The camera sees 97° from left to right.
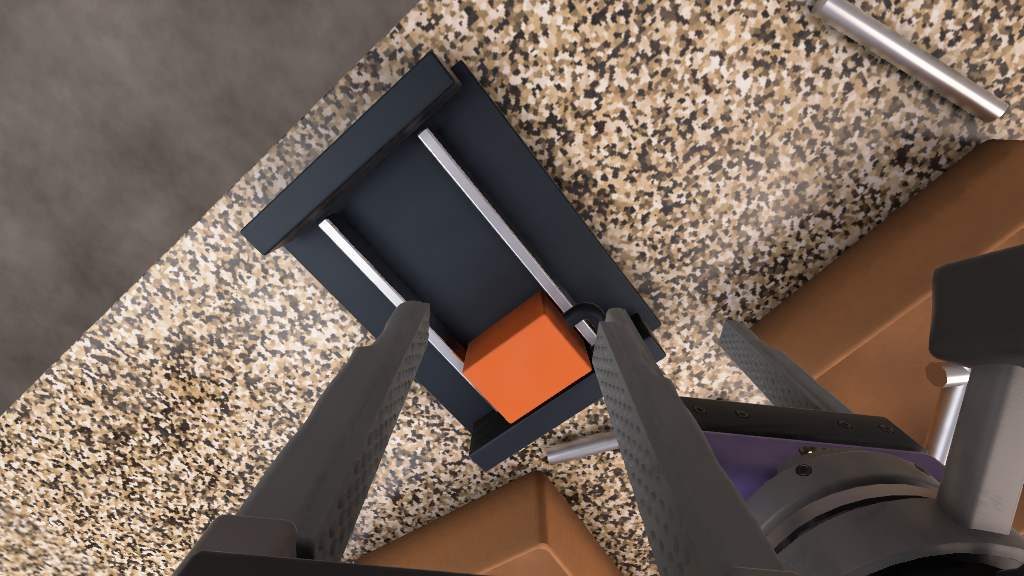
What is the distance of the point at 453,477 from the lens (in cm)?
47.2

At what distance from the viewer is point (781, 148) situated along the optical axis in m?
0.355

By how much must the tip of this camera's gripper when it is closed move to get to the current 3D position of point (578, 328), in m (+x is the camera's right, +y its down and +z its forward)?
(0.053, 0.016, 0.194)

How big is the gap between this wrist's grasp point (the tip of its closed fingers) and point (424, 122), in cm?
22.2

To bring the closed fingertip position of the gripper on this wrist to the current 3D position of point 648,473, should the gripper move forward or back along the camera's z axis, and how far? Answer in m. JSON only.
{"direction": "back", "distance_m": 0.068}

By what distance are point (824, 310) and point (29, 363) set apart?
204.6 cm

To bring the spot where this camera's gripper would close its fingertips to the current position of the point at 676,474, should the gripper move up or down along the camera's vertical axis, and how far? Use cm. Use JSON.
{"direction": "down", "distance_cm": 2.2}

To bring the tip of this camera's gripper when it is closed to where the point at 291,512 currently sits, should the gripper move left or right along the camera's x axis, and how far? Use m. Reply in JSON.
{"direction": "left", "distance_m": 0.036}

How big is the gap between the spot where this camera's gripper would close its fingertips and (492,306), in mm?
213

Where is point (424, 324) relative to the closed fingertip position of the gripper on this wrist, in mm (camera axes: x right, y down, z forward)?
(-29, -4, -16)

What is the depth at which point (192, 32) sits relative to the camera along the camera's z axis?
3.572 feet

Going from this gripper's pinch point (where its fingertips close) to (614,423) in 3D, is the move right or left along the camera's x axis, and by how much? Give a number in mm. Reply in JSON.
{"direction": "right", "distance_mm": 29}

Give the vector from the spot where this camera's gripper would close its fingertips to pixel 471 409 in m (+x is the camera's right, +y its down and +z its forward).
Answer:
(-0.037, 0.094, 0.248)

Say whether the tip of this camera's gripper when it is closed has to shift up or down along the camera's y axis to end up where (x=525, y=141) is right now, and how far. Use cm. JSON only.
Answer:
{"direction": "up", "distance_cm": 13.1}

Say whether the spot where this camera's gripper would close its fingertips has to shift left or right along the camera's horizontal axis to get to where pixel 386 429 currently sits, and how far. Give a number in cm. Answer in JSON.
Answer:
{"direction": "left", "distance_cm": 3.1}

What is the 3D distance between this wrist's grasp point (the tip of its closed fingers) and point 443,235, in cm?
20.8

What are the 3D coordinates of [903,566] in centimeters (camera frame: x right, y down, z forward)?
(9.0, 6.4, 10.4)

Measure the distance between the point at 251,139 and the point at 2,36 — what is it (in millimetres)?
604

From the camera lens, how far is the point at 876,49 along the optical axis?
12.64 inches

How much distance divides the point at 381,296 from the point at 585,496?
299 mm
